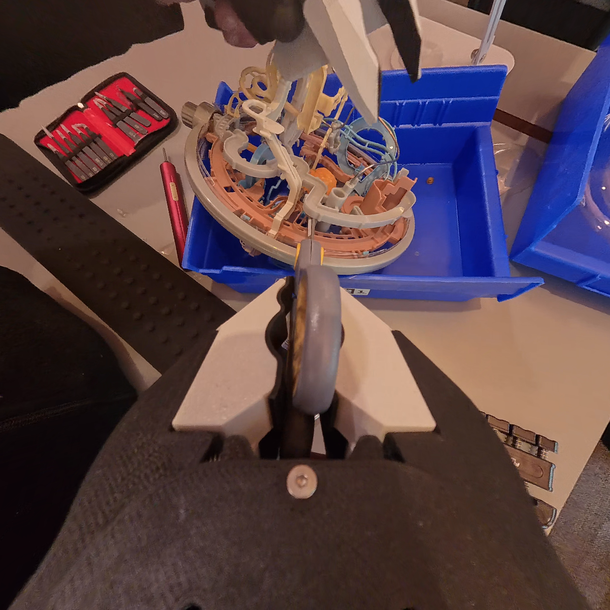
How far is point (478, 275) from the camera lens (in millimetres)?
265

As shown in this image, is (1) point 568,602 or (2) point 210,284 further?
(2) point 210,284

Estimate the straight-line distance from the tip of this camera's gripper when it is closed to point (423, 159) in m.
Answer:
0.29

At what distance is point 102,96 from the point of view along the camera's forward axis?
16.13 inches

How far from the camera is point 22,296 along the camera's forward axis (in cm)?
23.4

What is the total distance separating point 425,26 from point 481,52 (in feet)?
0.42

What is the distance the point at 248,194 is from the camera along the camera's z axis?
19.8cm

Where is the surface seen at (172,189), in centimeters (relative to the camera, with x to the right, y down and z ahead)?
(-17.6, -15.3, 34.0)

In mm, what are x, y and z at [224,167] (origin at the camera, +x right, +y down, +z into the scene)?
(-61, -104, 195)

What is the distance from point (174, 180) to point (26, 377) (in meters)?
0.28

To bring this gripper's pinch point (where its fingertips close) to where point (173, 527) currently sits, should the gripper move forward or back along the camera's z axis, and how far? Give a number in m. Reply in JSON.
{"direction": "back", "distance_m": 0.109}

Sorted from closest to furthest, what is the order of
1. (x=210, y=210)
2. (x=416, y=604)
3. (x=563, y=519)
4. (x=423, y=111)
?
(x=416, y=604), (x=210, y=210), (x=423, y=111), (x=563, y=519)

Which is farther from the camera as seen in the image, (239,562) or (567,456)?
(567,456)

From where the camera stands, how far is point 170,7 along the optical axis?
19.9 centimetres

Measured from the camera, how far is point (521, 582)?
38 mm

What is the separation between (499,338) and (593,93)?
260 millimetres

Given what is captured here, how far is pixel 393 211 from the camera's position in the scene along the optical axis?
0.20 m

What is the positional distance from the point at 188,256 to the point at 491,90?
335 mm

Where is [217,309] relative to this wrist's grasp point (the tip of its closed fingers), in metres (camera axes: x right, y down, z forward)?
(-0.100, 0.020, 0.139)

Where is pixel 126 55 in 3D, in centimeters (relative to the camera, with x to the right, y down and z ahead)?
(-31.1, -43.6, 44.7)

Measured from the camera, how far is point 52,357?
21.3cm

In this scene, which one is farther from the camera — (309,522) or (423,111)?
(423,111)

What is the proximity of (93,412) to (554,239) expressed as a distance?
19.70 inches

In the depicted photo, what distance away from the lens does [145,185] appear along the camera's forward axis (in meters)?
0.37

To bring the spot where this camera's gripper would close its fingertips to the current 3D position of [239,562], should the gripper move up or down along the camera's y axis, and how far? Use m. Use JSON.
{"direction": "down", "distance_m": 0.055}

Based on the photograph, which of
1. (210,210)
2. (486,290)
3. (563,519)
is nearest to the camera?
(210,210)

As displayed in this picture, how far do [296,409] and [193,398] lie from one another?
2.9 cm
